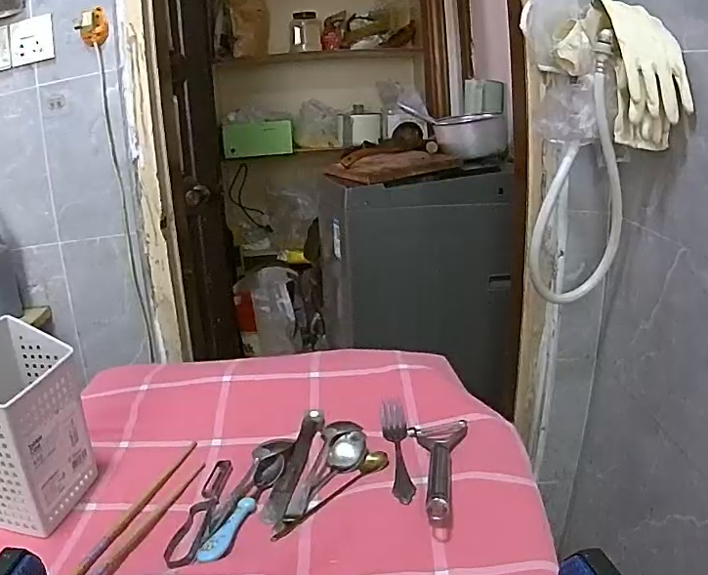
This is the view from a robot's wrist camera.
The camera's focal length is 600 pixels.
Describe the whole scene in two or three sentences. A table covered with a pink cloth with white lines holds a white perforated basket, a pair of wooden chopsticks, and an assortment of spoons, peelers and a fork. Behind it, an open doorway leads to a cluttered storage area with shelves and a large grey appliance topped with a wooden board and a pot. Grey tiled walls stand on both sides, with a pale hose and rubber gloves hanging on the right.
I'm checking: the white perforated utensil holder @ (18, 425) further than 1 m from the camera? No.
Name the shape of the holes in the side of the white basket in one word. Round
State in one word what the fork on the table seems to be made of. Metal
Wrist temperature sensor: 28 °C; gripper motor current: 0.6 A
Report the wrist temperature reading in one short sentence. The wrist temperature is 28 °C.
